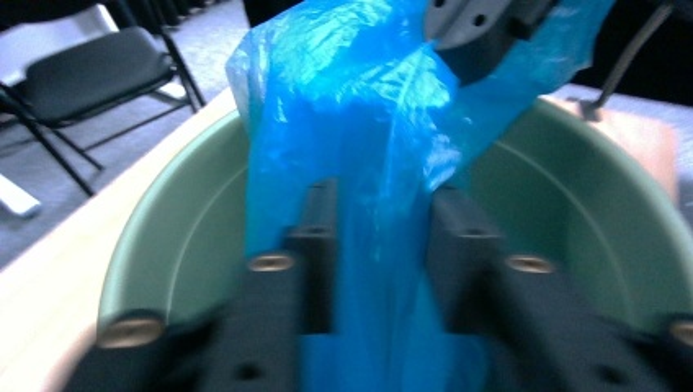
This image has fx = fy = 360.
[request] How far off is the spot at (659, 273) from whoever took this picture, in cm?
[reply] The camera is 12.5cm from the spot at (659, 273).
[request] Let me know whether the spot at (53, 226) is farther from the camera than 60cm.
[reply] Yep
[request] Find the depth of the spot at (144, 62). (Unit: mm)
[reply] 1003mm.
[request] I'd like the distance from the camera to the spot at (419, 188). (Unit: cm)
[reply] 9.5cm.
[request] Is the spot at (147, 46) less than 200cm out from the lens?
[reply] Yep
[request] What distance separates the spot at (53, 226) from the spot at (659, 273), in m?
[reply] About 1.577m.
